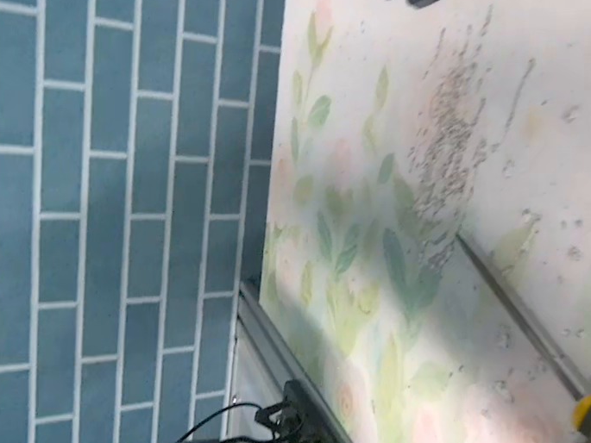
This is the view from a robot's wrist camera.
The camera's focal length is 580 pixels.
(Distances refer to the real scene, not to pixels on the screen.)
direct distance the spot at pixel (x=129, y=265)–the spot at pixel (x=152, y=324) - 2.9 in
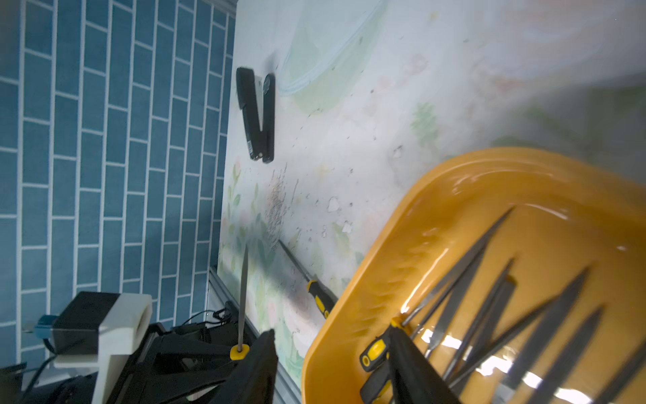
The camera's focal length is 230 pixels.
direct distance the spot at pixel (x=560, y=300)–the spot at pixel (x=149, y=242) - 30.4 in
